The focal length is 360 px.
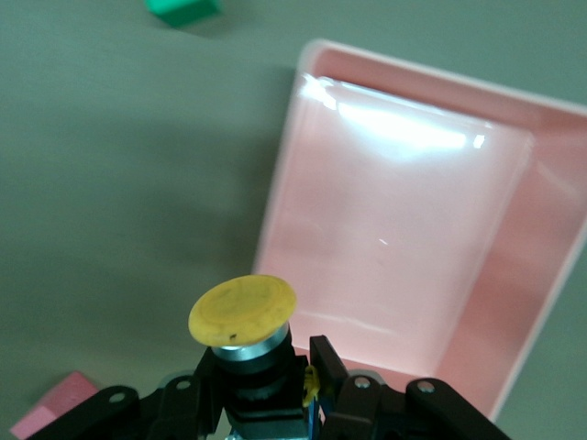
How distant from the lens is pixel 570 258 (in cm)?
28.0

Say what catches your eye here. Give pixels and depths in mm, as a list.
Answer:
- tray (550, 276): 294 mm
- round orange cap (243, 313): 125 mm

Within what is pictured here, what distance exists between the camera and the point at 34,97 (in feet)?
1.190

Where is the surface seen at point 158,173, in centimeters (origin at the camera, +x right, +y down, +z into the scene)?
(-14.7, -5.1, 37.7)

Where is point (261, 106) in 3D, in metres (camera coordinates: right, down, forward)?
(-0.034, -0.115, 0.354)

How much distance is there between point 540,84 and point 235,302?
1.200 ft

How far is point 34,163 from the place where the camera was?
381mm

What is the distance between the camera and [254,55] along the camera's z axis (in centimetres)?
34.3

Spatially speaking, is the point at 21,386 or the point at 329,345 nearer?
the point at 329,345

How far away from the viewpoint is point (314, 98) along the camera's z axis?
0.349 metres

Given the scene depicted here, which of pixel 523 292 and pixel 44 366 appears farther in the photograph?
pixel 44 366

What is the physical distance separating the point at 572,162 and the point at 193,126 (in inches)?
13.73

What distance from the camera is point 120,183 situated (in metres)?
0.382

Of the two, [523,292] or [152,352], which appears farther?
[152,352]

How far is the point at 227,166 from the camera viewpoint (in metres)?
0.371

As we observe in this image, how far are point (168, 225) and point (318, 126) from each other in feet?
0.640

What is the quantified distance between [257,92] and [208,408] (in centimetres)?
30.0

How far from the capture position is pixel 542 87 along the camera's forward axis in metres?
0.337
